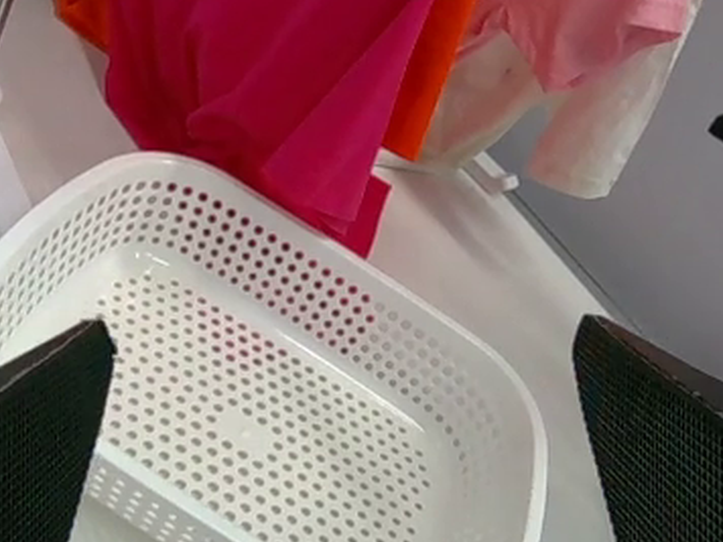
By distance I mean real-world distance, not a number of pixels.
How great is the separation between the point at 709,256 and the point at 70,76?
0.698 metres

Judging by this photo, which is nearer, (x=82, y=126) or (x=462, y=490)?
(x=462, y=490)

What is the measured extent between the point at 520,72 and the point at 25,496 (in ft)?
2.385

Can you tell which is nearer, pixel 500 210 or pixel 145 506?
pixel 145 506

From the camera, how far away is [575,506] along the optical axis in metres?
0.648

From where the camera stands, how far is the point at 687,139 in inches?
34.87

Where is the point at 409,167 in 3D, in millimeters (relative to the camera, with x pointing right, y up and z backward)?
(52, 114, -871)

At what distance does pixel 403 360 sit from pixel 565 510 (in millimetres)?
184

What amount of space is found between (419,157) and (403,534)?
46.0 cm

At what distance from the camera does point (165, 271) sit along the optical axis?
0.596 m

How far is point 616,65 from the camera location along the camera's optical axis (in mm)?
648

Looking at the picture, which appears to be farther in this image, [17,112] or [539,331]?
[539,331]

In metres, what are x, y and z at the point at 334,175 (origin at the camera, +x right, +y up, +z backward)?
(-0.019, 0.065, -0.538)

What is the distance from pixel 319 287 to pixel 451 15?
0.217 meters

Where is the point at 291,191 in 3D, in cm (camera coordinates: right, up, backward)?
(-4.9, 5.5, -54.6)

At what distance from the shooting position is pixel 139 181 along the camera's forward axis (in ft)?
1.811

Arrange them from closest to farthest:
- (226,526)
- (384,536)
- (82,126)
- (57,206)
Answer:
1. (226,526)
2. (57,206)
3. (384,536)
4. (82,126)

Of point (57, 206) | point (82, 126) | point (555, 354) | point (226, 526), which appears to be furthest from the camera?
point (555, 354)

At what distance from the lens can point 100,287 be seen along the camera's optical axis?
1.819 ft

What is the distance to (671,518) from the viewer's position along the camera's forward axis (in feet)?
0.352

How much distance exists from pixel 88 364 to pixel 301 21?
1.407 feet

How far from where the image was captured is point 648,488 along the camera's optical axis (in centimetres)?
11.5

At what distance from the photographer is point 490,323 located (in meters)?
0.757
